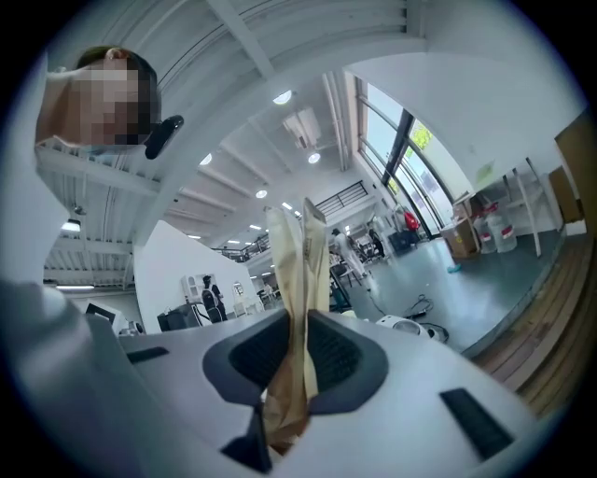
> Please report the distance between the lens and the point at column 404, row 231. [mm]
4173 mm
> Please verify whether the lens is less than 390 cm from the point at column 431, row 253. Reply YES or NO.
YES
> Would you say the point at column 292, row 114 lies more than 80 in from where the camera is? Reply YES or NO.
YES
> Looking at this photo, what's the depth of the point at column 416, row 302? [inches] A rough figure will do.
48 in
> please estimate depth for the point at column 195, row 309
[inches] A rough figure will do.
81 in
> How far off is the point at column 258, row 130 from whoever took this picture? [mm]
4377 mm
